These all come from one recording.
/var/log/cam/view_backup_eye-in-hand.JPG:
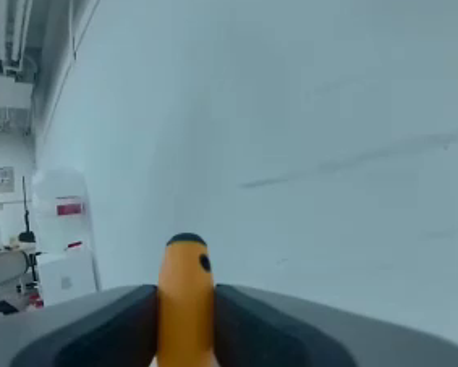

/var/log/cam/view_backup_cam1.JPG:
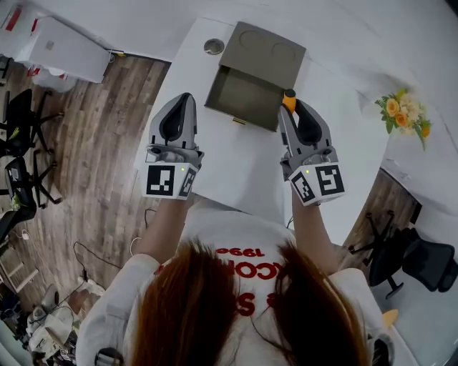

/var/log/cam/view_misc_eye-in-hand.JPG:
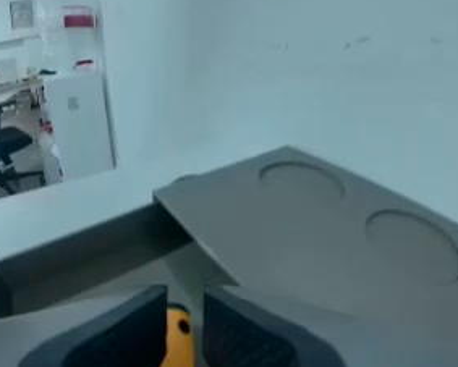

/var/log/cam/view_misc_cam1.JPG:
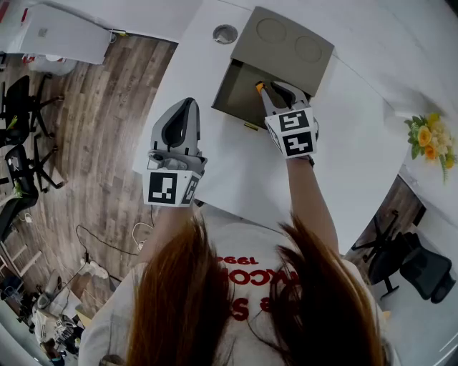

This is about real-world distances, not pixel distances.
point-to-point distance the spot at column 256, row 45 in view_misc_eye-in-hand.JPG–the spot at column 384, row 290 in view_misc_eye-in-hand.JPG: 29 cm
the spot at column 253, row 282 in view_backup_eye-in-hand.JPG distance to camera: 44 cm
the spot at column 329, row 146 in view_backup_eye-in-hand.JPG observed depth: 33 cm
